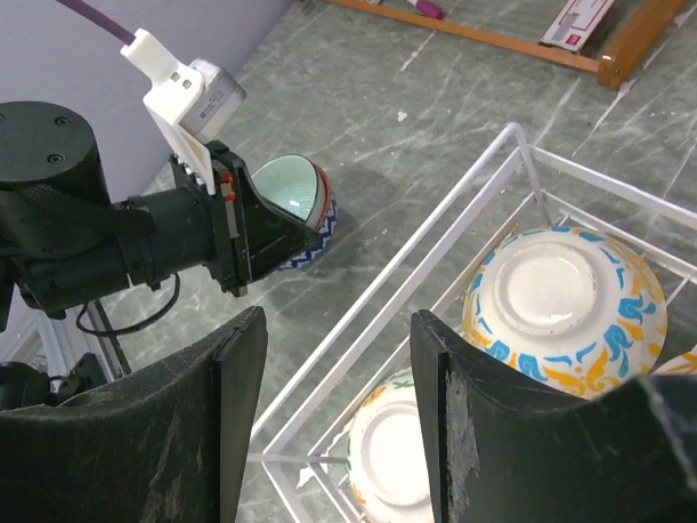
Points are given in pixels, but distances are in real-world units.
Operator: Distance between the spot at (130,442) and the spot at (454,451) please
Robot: around 2.2 in
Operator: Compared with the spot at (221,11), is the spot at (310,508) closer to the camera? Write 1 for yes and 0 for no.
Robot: 1
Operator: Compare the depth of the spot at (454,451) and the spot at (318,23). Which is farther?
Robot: the spot at (318,23)
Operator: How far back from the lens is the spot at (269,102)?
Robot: around 23.9 in
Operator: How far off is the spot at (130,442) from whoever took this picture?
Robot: around 2.5 in
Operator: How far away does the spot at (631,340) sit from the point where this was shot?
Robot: around 9.3 in
